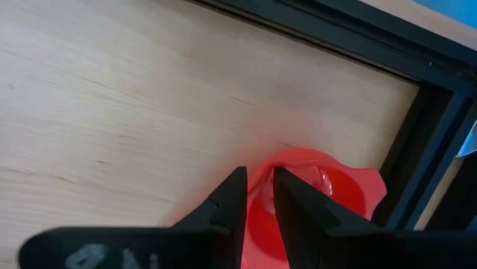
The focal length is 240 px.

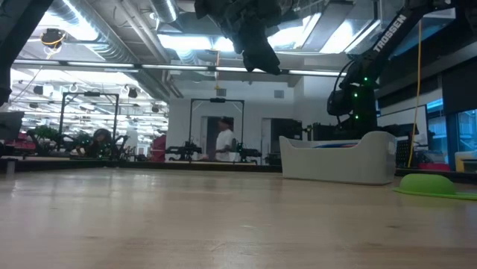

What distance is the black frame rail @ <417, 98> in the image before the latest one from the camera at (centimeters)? Roughly 13.4 cm.
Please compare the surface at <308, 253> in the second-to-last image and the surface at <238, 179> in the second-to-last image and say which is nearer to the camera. The surface at <308, 253> in the second-to-last image.
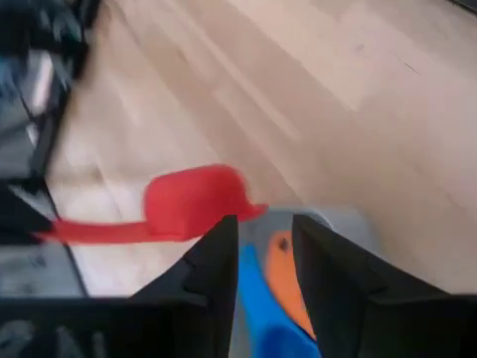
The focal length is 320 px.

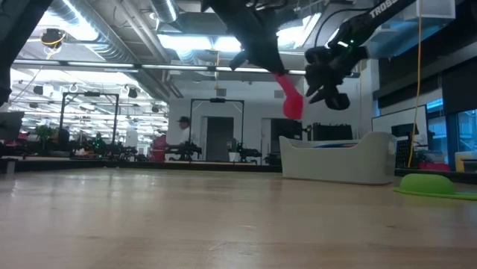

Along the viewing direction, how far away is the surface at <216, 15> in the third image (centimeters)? Roughly 38.4 cm.
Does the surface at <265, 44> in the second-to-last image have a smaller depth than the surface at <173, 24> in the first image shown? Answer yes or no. No.
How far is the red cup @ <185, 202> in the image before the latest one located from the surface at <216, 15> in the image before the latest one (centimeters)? Roughly 29.3 cm.
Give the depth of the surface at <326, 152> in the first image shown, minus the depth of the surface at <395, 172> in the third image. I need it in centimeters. -12.0 cm.
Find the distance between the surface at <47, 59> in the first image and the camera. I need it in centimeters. Roughly 10.5 cm.
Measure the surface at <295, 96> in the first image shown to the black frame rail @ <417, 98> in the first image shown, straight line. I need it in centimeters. Roughly 7.2 cm.
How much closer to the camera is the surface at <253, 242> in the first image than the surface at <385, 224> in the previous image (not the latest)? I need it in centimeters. 14.6 cm.
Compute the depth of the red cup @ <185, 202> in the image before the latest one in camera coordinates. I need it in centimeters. Roughly 17.8 cm.
